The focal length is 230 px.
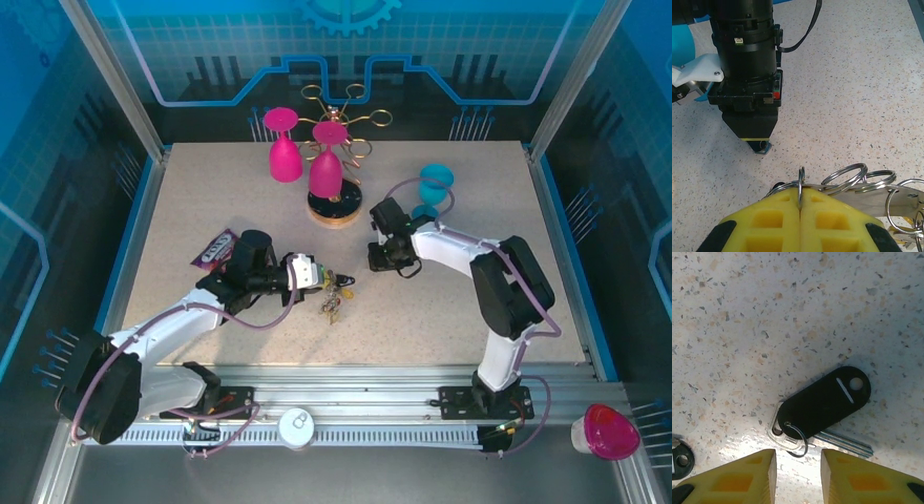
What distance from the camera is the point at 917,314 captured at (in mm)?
98

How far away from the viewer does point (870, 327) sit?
103mm

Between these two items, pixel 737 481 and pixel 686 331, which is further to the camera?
pixel 686 331

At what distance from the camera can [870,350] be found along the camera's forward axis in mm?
104

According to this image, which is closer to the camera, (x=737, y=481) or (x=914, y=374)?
(x=737, y=481)

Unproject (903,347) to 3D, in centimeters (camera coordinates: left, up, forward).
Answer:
(-4.8, 1.3, 10.1)

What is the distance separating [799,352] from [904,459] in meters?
0.073

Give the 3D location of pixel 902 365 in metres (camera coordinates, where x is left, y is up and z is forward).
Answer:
(-0.047, 0.006, 0.103)

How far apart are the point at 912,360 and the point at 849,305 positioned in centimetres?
3.8

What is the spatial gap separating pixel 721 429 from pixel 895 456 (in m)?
0.091

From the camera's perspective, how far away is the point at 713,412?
0.405 ft

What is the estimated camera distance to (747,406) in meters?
0.119

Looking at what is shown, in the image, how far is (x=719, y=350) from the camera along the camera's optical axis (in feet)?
0.384

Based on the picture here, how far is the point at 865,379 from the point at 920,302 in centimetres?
4.1

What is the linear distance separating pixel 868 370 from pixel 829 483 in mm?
55

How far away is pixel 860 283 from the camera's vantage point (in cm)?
10.0

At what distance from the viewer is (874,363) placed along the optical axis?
105 millimetres

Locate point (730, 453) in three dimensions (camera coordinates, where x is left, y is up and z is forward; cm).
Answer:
(3.8, -4.2, 12.6)

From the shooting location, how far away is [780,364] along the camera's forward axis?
11.3cm

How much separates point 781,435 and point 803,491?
0.110 feet

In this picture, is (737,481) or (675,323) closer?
(737,481)
